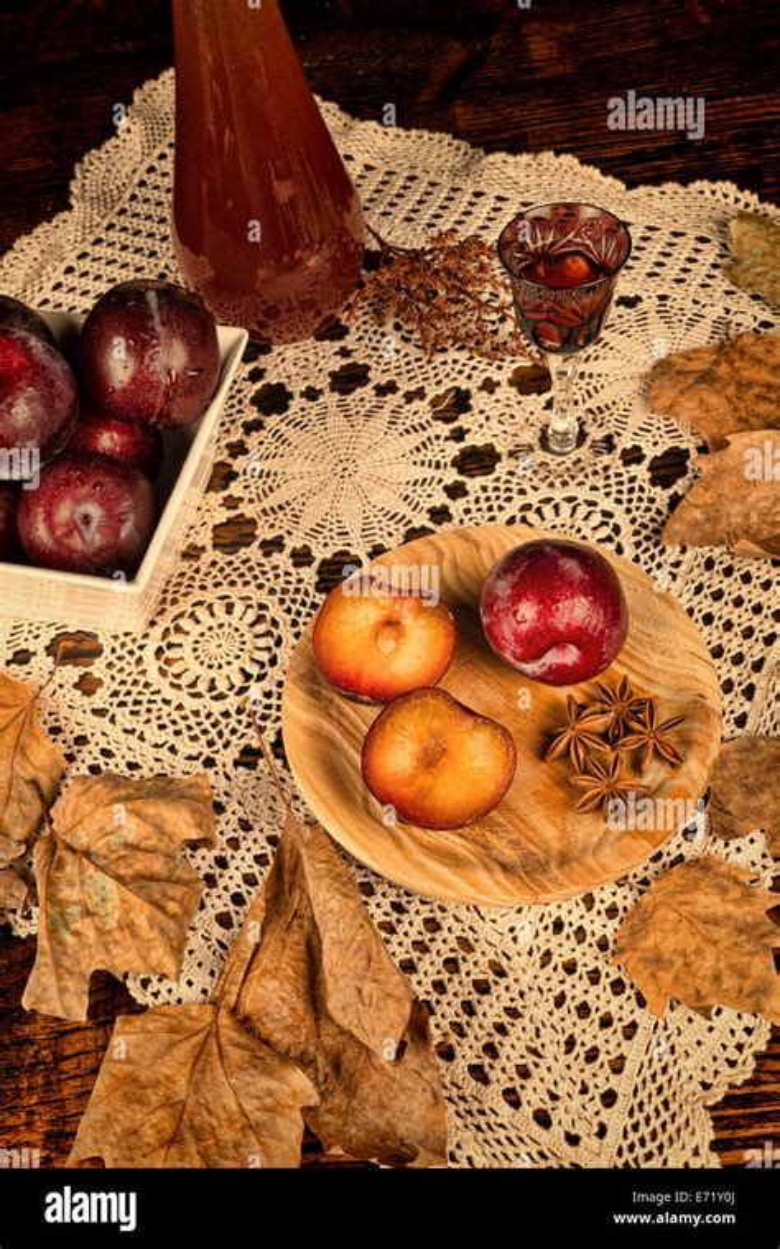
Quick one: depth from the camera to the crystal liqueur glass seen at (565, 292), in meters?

0.757m

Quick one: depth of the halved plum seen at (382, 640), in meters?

0.696m

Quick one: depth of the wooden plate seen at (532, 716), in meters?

0.722m

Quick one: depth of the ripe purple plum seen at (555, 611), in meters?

0.694m

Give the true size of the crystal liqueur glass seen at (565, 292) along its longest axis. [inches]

4.2in

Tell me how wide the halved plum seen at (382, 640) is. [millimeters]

53mm

